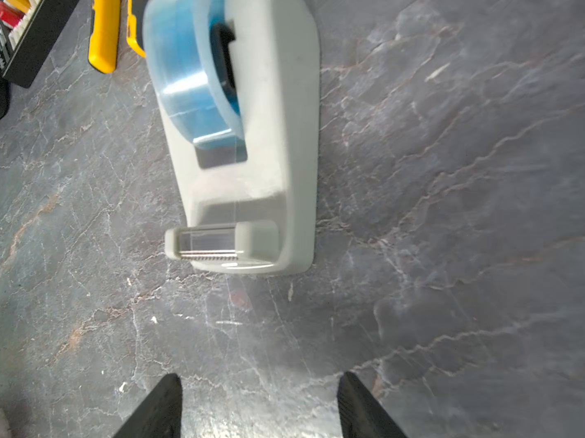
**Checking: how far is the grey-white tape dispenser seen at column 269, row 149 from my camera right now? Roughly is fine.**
about 4 in

